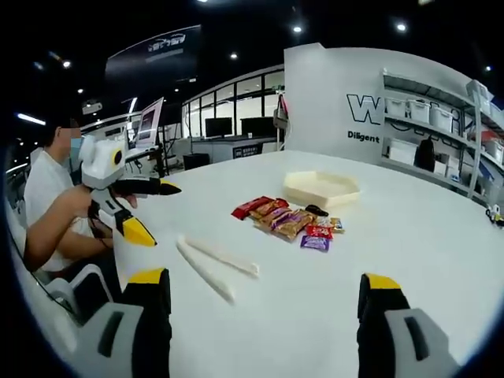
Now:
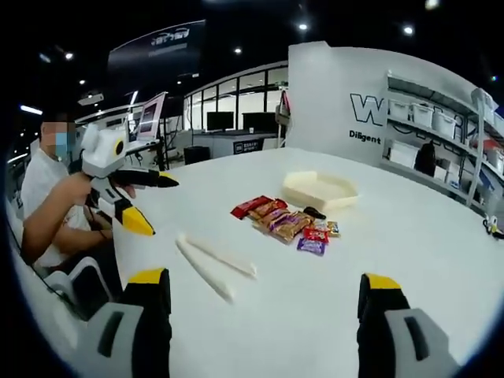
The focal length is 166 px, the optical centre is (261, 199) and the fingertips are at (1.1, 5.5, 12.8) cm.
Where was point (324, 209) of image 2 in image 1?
[327, 206]
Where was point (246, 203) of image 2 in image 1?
[247, 204]
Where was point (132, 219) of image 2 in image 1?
[133, 230]
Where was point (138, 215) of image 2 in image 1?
[139, 226]
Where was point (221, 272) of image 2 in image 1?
[221, 272]
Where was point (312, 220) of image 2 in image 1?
[314, 217]
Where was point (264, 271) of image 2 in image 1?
[267, 270]
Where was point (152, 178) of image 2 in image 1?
[153, 186]
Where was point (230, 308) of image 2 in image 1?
[231, 308]
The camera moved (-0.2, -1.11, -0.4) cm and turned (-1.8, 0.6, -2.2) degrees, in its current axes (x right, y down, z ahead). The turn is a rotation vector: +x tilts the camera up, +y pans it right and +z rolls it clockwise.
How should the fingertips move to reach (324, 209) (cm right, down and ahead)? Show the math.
Same point in image 1: (327, 206)
Lens distortion: small
Corrected for the turn = (327, 206) rotated by (1.8, -0.6, 2.2) degrees = (325, 203)
Shift in y = 203 - 209 = -6 px, too small to triangulate
Depth ≈ 33.2 cm
Right of the camera ≈ 13.4 cm
Down from the camera ≈ 2.1 cm
Offset = (right, down, depth) - fingertips = (13.4, 2.1, 33.2) - (1.1, 5.5, 12.8) = (12.3, -3.4, 20.4) cm
Would closing now pinch that exact spot? no
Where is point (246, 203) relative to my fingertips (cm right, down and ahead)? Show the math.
Same point in image 1: (247, 204)
Lens distortion: small
Corrected for the turn = (247, 204) rotated by (1.8, -0.6, 2.2) degrees = (245, 198)
Shift in y = 198 - 203 = -5 px, too small to triangulate
Depth ≈ 33.8 cm
Right of the camera ≈ -2.9 cm
Down from the camera ≈ 0.9 cm
Offset = (right, down, depth) - fingertips = (-2.9, 0.9, 33.8) - (1.1, 5.5, 12.8) = (-4.0, -4.6, 21.0) cm
Would closing now pinch that exact spot? no
